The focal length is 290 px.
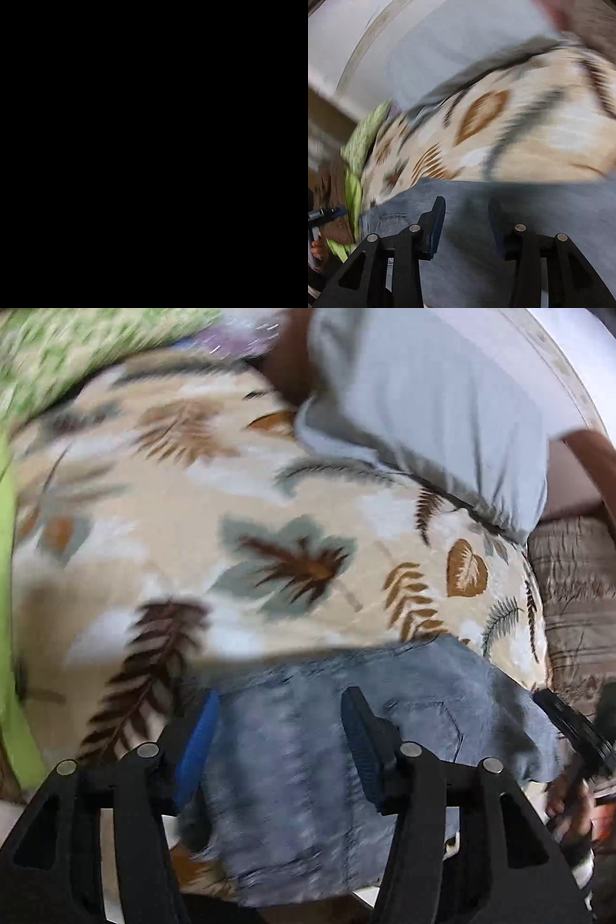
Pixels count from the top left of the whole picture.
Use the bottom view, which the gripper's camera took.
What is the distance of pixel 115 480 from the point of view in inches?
8.77

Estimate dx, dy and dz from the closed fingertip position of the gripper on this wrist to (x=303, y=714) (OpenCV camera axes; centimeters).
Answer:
(1.1, 3.3, 6.6)

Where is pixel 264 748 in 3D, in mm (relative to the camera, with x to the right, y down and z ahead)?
(-28, 90, 183)

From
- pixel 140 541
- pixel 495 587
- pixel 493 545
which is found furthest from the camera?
pixel 493 545

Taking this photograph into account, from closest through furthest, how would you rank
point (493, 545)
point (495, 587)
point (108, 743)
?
point (108, 743)
point (495, 587)
point (493, 545)

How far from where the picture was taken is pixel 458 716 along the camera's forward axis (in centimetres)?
27.1

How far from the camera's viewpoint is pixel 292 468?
33.6 cm

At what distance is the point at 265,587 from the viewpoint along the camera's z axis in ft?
0.85

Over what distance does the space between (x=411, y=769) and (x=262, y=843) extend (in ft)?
0.48

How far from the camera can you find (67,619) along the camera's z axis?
16.6 cm

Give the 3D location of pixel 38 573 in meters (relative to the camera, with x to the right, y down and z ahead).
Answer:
(-0.222, -0.037, 0.162)

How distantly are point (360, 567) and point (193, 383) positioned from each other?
364mm

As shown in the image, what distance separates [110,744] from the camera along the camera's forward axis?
0.504 feet

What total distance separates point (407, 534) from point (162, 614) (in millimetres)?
339

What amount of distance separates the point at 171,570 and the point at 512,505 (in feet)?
2.10

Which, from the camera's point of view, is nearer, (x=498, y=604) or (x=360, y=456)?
(x=360, y=456)

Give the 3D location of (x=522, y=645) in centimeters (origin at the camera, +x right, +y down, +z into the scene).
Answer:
(43.3, 5.8, 46.4)

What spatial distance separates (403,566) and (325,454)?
19.3 centimetres

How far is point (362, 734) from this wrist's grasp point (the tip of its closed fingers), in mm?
50

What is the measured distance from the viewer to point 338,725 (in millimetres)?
200

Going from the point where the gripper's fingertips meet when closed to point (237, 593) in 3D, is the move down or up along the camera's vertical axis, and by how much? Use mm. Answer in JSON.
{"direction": "up", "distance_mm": 55}

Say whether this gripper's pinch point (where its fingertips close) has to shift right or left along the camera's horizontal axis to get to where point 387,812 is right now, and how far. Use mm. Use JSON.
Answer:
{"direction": "right", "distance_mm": 37}

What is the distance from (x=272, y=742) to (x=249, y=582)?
0.14m

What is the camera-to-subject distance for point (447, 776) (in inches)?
2.78

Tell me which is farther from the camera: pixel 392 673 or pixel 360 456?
pixel 360 456

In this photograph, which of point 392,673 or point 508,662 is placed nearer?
point 392,673

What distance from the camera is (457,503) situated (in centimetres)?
50.1
